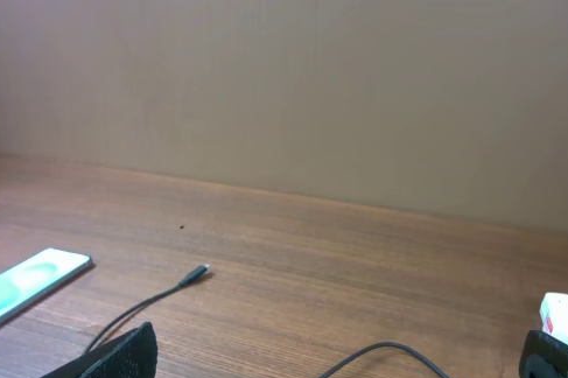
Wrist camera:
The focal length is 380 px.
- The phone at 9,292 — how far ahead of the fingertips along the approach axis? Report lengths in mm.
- That'd be 239 mm.
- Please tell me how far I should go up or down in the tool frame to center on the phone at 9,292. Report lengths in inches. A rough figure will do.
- Move 7 in down.
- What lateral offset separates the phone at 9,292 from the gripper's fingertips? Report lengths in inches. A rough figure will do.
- My estimate is 13 in to the left.
